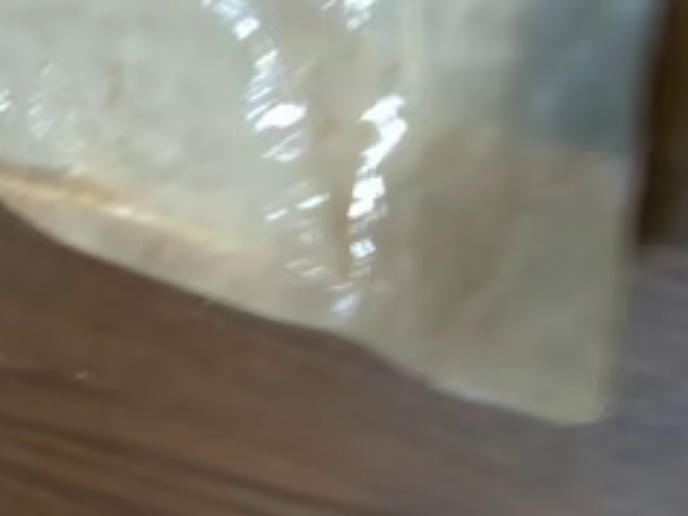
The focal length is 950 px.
Of the surface at (56, 196) and the surface at (537, 91), the lower depth value goes to the surface at (537, 91).
The camera is separated from the surface at (540, 190) by 5.8 inches.
The estimated depth of the surface at (292, 62) from the camera is 5.9 inches.
The surface at (546, 415) appears at a camera distance of 6.9 inches.
The real-world distance between the surface at (292, 62) and the surface at (546, 415) is approximately 3.1 inches.
The surface at (470, 243) is at a depth of 6.2 inches.
The distance from the surface at (470, 243) to the surface at (56, 196) is 3.2 inches.
